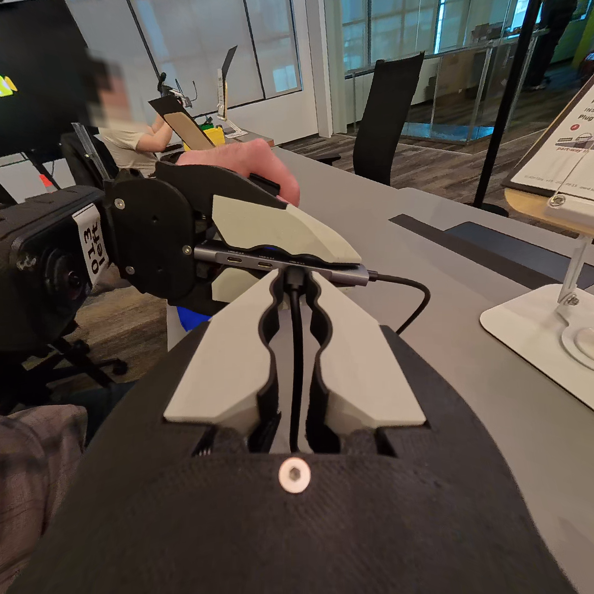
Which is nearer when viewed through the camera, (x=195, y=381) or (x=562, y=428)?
(x=195, y=381)

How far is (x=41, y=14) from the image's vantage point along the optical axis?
2200 millimetres

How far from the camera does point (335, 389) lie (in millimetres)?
71

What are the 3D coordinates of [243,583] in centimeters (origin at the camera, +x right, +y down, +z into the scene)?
(-0.8, 4.2, 3.7)

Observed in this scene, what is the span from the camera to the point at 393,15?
4.322 meters

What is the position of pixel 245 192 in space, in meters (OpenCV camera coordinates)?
(-0.028, -0.057, 0.139)

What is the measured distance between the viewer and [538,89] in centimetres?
448.0

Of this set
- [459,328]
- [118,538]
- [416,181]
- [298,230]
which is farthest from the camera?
[416,181]

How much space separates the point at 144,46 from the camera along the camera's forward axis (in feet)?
11.703

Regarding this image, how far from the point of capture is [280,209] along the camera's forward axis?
0.464 ft

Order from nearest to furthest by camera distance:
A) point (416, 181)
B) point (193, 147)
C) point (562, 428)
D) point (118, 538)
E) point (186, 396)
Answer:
point (118, 538) → point (186, 396) → point (562, 428) → point (193, 147) → point (416, 181)

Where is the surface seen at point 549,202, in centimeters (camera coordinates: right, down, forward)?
(25.9, -9.7, 26.9)

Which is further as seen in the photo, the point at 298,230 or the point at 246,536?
the point at 298,230

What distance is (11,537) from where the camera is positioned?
9.12 inches

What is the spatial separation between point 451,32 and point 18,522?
6.996 metres

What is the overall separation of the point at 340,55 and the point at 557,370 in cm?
556.0

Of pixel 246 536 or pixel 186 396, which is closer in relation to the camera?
pixel 246 536

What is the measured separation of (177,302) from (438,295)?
0.415 m

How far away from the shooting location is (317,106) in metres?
4.717

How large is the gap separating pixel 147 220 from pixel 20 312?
3.10 inches

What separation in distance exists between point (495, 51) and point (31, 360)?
4.528 metres

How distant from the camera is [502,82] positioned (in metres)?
3.035
